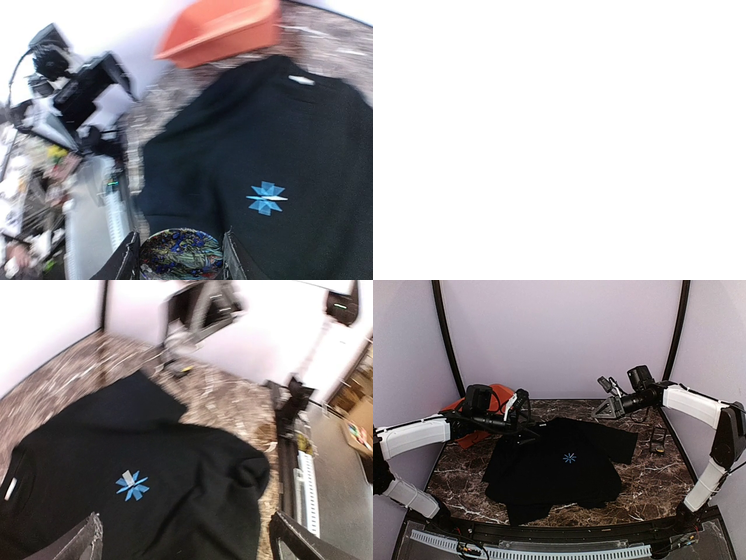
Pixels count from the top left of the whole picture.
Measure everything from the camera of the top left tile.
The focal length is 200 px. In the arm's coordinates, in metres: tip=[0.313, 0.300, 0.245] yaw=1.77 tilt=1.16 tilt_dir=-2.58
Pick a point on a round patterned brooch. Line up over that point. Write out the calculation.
Round patterned brooch: pixel (182, 252)
Where the gripper would land: (181, 241)
Error right in the picture ≈ 0.002 m
Error up in the picture ≈ -0.005 m
Picture right, in the arm's axes = (cos(yaw), sin(yaw)) = (cos(1.77), sin(1.77)) = (-0.198, 0.980)
Picture up, in the arm's axes = (-sin(yaw), cos(yaw)) = (-0.980, -0.198)
Move = error right × picture right + error up × picture up = 0.002 × (-0.198, 0.980) + (-0.005) × (-0.980, -0.198) = (0.005, 0.003) m
New position = tip + move = (0.313, 0.300) + (0.005, 0.003) = (0.318, 0.303) m
Distance to move = √(0.005² + 0.003²) = 0.006 m
Already lined up (within 0.02 m)? 0.006 < 0.02, so yes
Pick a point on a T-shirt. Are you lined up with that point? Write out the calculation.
T-shirt: pixel (245, 140)
Where the gripper would land: (181, 241)
Error right in the picture ≈ -0.035 m (as if seen from straight overhead; perspective puts the point's pixel right of the landing spot)
Error up in the picture ≈ 0.192 m
Picture right, in the arm's axes = (cos(yaw), sin(yaw)) = (cos(1.77), sin(1.77)) = (-0.198, 0.980)
Picture up, in the arm's axes = (-sin(yaw), cos(yaw)) = (-0.980, -0.198)
Move = error right × picture right + error up × picture up = -0.035 × (-0.198, 0.980) + 0.192 × (-0.980, -0.198) = (-0.181, -0.072) m
New position = tip + move = (0.313, 0.300) + (-0.181, -0.072) = (0.132, 0.228) m
Distance to move = √((-0.181)² + (-0.072)²) = 0.195 m
Lined up (within 0.02 m)? 0.195 ≥ 0.02, so no
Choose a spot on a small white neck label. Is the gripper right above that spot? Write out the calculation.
Small white neck label: pixel (301, 80)
Where the gripper would land: (181, 241)
Error right in the picture ≈ 0.112 m
Error up in the picture ≈ 0.263 m
Picture right, in the arm's axes = (cos(yaw), sin(yaw)) = (cos(1.77), sin(1.77)) = (-0.198, 0.980)
Picture up, in the arm's axes = (-sin(yaw), cos(yaw)) = (-0.980, -0.198)
Move = error right × picture right + error up × picture up = 0.112 × (-0.198, 0.980) + 0.263 × (-0.980, -0.198) = (-0.280, 0.058) m
New position = tip + move = (0.313, 0.300) + (-0.280, 0.058) = (0.033, 0.358) m
Distance to move = √((-0.280)² + 0.058²) = 0.286 m
Lined up (within 0.02 m)? 0.286 ≥ 0.02, so no
